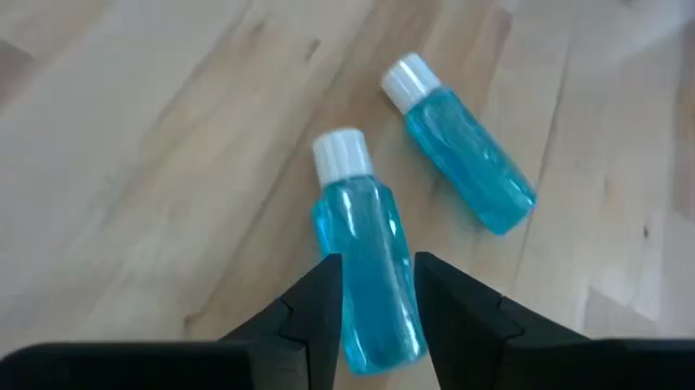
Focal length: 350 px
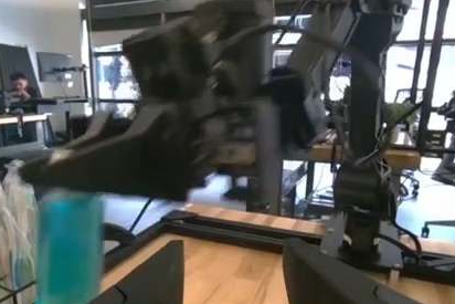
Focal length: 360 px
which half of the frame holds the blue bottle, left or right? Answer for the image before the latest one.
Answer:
right
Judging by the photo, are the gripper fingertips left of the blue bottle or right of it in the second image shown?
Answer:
right
